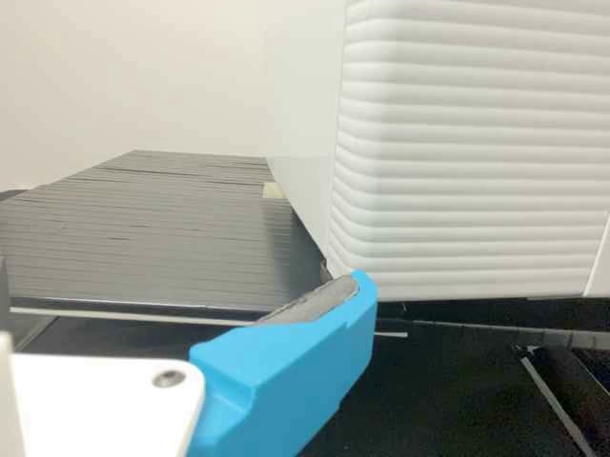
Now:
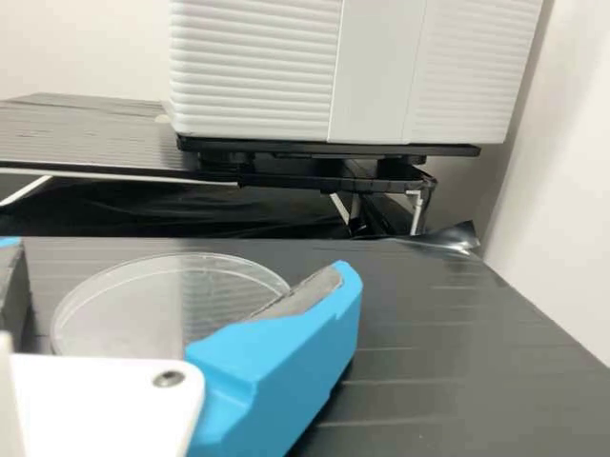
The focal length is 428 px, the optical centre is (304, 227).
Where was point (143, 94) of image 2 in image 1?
[236, 146]
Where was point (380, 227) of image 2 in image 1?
[575, 354]
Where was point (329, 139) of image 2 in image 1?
[587, 294]
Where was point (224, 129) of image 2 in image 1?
[424, 288]
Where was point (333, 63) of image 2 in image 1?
out of view
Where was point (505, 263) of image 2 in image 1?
out of view
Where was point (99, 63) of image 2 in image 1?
[192, 115]
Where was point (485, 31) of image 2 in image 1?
out of view
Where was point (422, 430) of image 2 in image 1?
out of view
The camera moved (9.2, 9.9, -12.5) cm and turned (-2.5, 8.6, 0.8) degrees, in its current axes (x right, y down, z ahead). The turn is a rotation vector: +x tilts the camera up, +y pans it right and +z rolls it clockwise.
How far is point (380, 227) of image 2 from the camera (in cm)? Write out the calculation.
Same point in image 1: (575, 354)
Lens distortion: small
Without the rotation = (575, 354) rotated by (2.5, -8.6, -0.8) degrees = (491, 322)
Parallax in x = 491 - 380 = 111 px
Pixels from centre = 491 - 304 = 187 px
Depth = (focal length * move right - pixels from centre * move ahead) / parallax = (428 * 9.2 - 187 * (-12.5)) / 111 = (3937.6 - (-2337.5)) / 111 = 6275.1 / 111 = 56.5 cm
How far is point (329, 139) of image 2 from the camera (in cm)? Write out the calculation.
Same point in image 1: (587, 294)
Lens distortion: small
Without the rotation = (587, 294) rotated by (2.5, -8.6, -0.8) degrees = (502, 267)
Parallax in x = 502 - 329 = 173 px
Pixels from centre = 502 - 304 = 198 px
Depth = (focal length * move right - pixels from centre * move ahead) / parallax = (428 * 9.2 - 198 * (-12.5)) / 173 = (3937.6 - (-2475)) / 173 = 6412.6 / 173 = 37.1 cm
